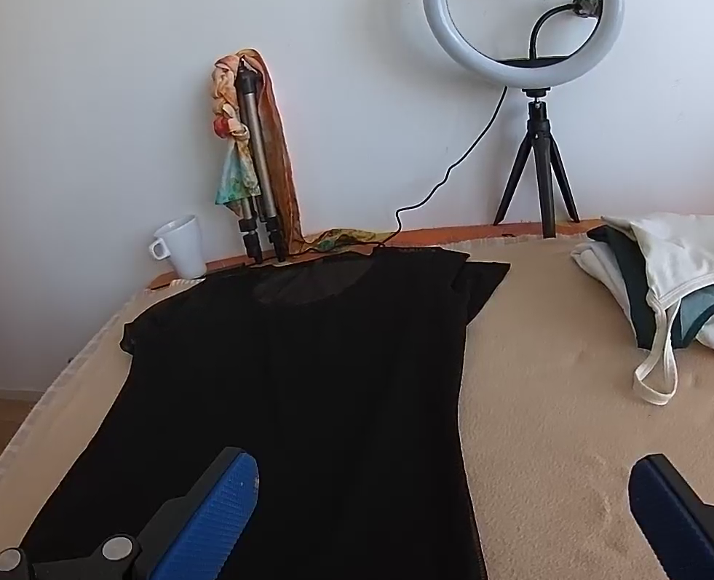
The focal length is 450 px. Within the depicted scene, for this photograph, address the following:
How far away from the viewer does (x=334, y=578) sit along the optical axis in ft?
0.73

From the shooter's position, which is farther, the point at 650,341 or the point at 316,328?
the point at 316,328

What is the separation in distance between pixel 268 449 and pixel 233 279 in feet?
1.20

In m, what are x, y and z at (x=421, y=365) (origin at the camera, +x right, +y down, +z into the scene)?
(0.054, 0.064, 0.374)

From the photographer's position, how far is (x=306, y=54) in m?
0.61

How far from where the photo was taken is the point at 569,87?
0.56 metres

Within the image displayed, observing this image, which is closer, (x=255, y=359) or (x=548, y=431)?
(x=548, y=431)

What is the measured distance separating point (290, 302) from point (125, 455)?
0.27 m

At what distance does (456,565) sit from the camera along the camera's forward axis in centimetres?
21.0

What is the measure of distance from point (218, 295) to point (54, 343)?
31.85 inches

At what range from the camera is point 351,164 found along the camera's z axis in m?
0.68

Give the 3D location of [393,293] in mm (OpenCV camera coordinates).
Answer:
(41, 4, 506)

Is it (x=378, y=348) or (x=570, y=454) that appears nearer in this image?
(x=570, y=454)

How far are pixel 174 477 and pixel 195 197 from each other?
55.0 centimetres

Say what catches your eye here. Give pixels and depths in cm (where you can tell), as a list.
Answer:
- tripod (541, 144): 54.8 cm
- tan cloth-covered table (691, 471)
- black T-shirt (306, 450): 32.6 cm

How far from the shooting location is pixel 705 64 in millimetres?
470

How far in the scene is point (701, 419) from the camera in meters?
0.25

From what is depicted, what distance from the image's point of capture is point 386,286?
1.730 ft
